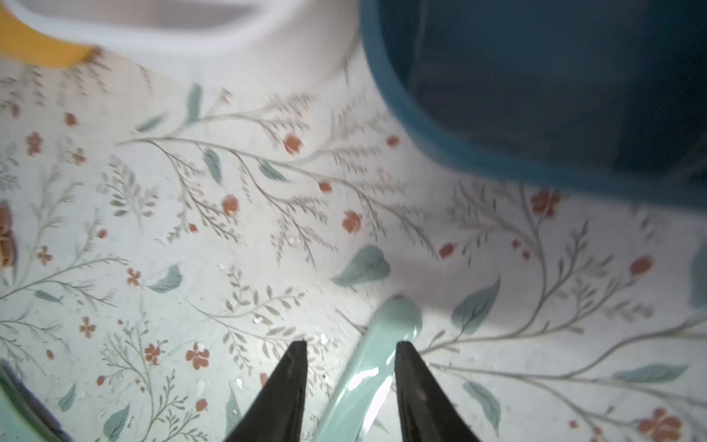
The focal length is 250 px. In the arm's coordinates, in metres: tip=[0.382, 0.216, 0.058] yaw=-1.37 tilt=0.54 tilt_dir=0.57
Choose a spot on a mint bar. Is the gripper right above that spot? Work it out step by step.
Mint bar: at (369, 364)
Going straight down, the gripper lands at: (368, 317)
Gap right in the picture ≈ 0.001 m
Gap up in the picture ≈ -0.024 m
Picture right, in the arm's axes = (cos(yaw), sin(yaw)) = (cos(-1.37), sin(-1.37)) = (0.199, -0.980)
Picture up, in the arm's axes = (-sin(yaw), cos(yaw)) = (0.980, 0.199)
Move = gap right * picture right + gap up * picture up = 0.001 * (0.199, -0.980) + (-0.024) * (0.980, 0.199) = (-0.023, -0.006) m
Goal = tip + move = (0.382, 0.216) + (-0.023, -0.006) = (0.359, 0.210) m
Length of the move = sqrt((-0.023)^2 + (-0.006)^2) = 0.024 m
Lined up (within 0.02 m)? 0.024 >= 0.02, so no
